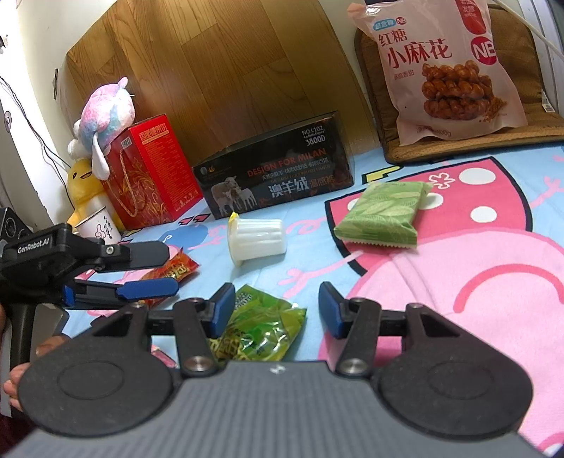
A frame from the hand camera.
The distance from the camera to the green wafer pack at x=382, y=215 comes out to 6.9 in.
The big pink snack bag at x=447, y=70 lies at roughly 9.6 in from the camera.
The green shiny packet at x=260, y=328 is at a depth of 5.6 in.
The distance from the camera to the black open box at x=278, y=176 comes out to 12.5 in.
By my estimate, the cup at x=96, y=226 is 18.2 in from the camera.
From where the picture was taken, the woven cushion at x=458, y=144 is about 10.0 in away.
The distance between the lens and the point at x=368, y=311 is 3.3 in.
